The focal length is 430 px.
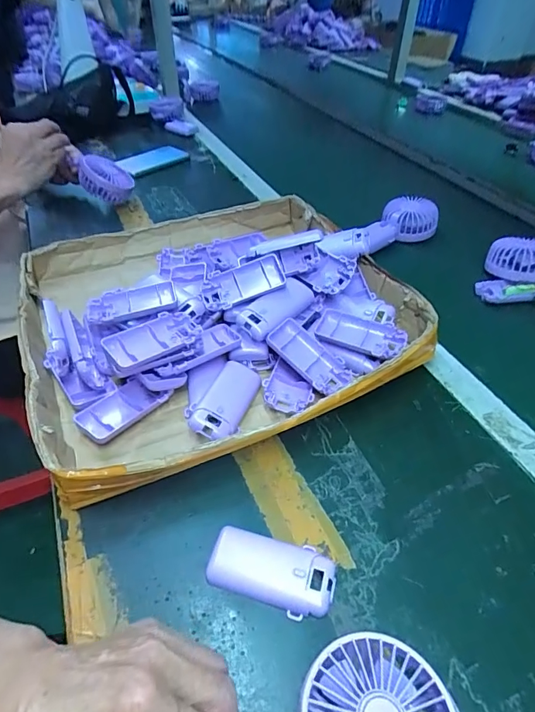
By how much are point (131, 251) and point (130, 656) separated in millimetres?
523

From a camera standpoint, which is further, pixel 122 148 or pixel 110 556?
pixel 122 148

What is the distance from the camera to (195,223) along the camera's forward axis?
2.149ft

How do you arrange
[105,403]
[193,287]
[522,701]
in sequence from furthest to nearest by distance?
[193,287]
[105,403]
[522,701]

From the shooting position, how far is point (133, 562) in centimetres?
33.2

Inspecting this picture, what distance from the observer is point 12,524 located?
1.159 m

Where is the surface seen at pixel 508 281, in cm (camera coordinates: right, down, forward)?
(34.3, -10.6, 61.1)

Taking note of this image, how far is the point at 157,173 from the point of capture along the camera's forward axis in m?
0.919

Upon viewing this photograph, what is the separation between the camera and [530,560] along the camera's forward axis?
1.120 ft

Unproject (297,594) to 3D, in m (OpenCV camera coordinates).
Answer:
(0.022, 0.172, 0.310)

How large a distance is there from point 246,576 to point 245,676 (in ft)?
0.196

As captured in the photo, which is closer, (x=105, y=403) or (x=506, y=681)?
(x=506, y=681)

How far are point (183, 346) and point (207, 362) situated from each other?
3.3 cm

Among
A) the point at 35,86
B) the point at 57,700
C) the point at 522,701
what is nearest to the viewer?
the point at 57,700

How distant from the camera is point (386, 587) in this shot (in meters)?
0.324

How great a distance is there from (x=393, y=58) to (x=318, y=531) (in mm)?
1842

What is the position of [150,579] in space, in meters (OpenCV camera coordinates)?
(-0.088, 0.168, 0.323)

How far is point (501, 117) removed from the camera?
1270 mm

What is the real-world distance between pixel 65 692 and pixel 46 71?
1.721 metres

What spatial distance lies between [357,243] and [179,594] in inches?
17.29

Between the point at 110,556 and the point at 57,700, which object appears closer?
the point at 57,700

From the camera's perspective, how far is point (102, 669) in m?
0.209

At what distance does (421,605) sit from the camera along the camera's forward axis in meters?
0.316
